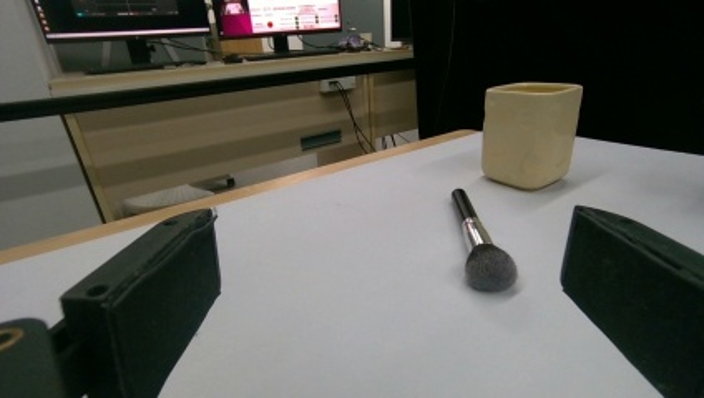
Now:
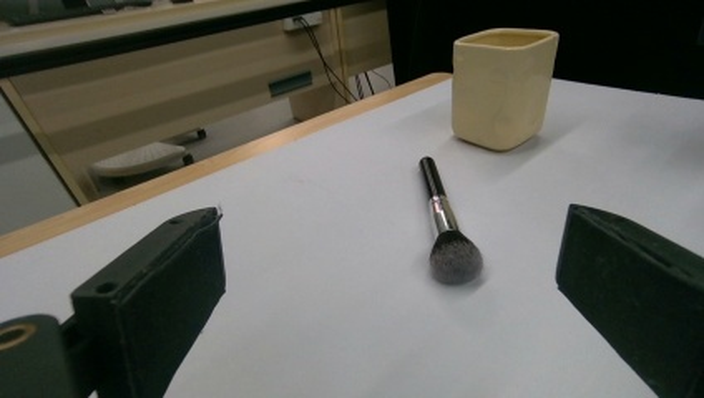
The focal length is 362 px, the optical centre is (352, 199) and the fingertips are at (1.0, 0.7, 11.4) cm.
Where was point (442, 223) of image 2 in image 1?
[476, 239]
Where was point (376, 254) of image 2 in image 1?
[411, 264]
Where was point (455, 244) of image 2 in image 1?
[491, 251]
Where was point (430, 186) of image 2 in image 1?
[463, 212]
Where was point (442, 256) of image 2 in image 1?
[478, 261]
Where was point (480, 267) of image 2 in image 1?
[515, 276]
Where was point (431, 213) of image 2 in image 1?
[465, 232]
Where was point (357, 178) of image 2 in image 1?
[392, 204]
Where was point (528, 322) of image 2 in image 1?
[565, 326]
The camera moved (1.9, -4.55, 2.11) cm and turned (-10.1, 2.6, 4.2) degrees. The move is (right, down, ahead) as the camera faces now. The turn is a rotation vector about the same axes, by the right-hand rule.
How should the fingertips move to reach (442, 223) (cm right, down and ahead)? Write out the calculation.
Match in image 1: (476, 239)
Lens distortion: small
Without the rotation = (476, 239) rotated by (10.1, -2.6, -4.2) degrees = (458, 166)
Shift in y = 166 - 223 = -57 px
Pixels from centre = 166 - 199 = -33 px
Depth = (focal length × move down - pixels from centre × move ahead) / shift = (362 × (-4.55) - (-33) × 2.11) / (-57) = (-1647.1 - (-69.63)) / (-57) = -1577.47 / (-57) = 27.7 cm
Right of the camera = (x - centre x) × depth / focal length = (442 - 352) × 27.7 / 362 = 6.9 cm
Down from the camera = (y - centre y) × depth / focal length = (223 - 199) × 27.7 / 362 = 1.8 cm
Offset = (right, down, depth) - fingertips = (6.9, 1.8, 27.7) - (1.0, 0.7, 11.4) = (5.9, 1.1, 16.3) cm
Between the fingers? no
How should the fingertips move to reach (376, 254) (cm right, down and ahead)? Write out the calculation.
Match in image 1: (411, 264)
Lens distortion: small
Without the rotation = (411, 264) rotated by (10.1, -2.6, -4.2) degrees = (396, 196)
Shift in y = 196 - 254 = -58 px
Pixels from centre = 196 - 199 = -3 px
Depth = (focal length × move down - pixels from centre × move ahead) / shift = (362 × (-4.55) - (-3) × 2.11) / (-58) = (-1647.1 - (-6.33)) / (-58) = -1640.77 / (-58) = 28.3 cm
Right of the camera = (x - centre x) × depth / focal length = (376 - 352) × 28.3 / 362 = 1.9 cm
Down from the camera = (y - centre y) × depth / focal length = (254 - 199) × 28.3 / 362 = 4.3 cm
Offset = (right, down, depth) - fingertips = (1.9, 4.3, 28.3) - (1.0, 0.7, 11.4) = (0.9, 3.6, 16.9) cm
Between the fingers? no
